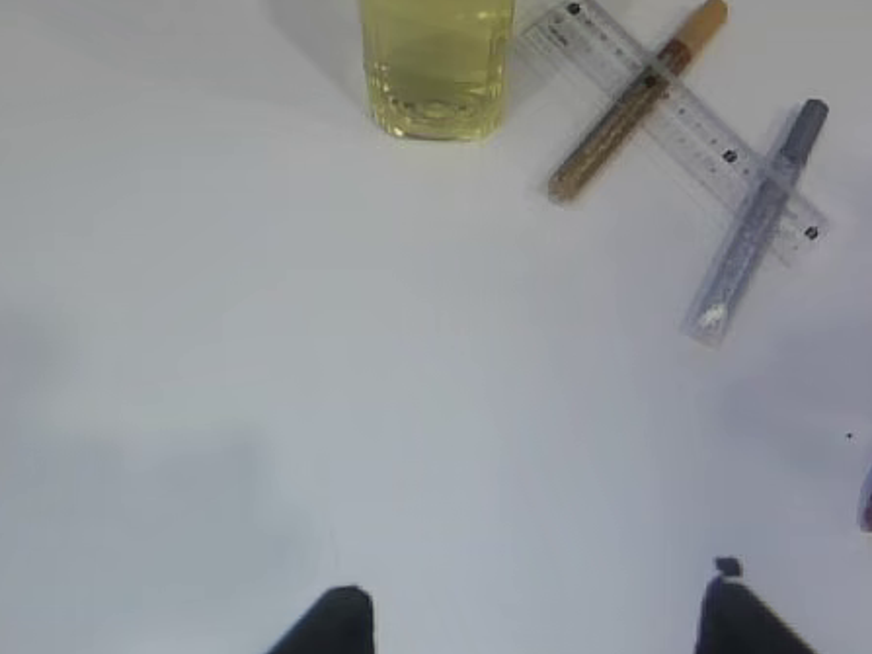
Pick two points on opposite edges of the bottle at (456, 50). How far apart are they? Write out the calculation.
Real size ~ 5.6 cm
Opposite edges: (365, 50), (506, 50)
Size in pixels = 506 - 365 = 141 px
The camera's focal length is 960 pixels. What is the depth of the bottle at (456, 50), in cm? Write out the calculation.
Distance = focal length * real size / size in pixels = 960 * 5.6 / 141 = 38.1 cm
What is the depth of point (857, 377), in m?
0.421
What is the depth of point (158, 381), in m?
0.393
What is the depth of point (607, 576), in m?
0.388
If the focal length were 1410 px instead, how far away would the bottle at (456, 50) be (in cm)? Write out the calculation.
Distance = focal length * real size / size in pixels = 1410 * 5.6 / 141 = 56.0 cm
